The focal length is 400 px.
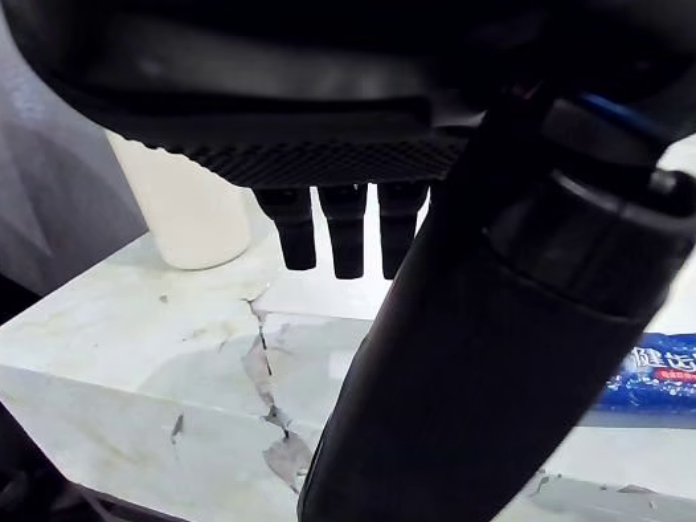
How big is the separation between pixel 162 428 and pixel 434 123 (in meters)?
0.242

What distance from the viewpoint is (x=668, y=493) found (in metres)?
0.132

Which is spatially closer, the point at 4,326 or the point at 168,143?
the point at 168,143

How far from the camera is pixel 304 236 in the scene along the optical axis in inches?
5.94

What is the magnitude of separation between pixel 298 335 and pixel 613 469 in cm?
17.4

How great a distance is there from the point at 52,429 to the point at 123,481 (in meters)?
0.060

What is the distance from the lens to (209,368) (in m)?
0.236

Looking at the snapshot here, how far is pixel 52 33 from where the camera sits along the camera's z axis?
0.163 ft

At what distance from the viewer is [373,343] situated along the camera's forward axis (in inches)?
2.62

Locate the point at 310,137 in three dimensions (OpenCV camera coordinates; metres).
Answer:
(-0.006, -0.020, 0.068)

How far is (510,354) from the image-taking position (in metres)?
0.054

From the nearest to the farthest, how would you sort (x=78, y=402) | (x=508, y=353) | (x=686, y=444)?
1. (x=508, y=353)
2. (x=686, y=444)
3. (x=78, y=402)

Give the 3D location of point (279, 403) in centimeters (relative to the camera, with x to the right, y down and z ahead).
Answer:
(-3.5, 7.3, 20.5)

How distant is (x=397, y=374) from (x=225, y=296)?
0.847 feet

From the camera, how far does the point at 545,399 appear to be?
5.5 cm

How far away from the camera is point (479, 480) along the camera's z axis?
66mm

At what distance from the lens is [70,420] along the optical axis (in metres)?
0.269

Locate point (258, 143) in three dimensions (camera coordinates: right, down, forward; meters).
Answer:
(-0.015, -0.020, 0.073)

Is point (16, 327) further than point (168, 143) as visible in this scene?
Yes

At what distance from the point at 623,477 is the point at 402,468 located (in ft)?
0.413

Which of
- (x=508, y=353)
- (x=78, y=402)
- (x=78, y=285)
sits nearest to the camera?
(x=508, y=353)

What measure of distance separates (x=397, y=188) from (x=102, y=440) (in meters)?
0.266
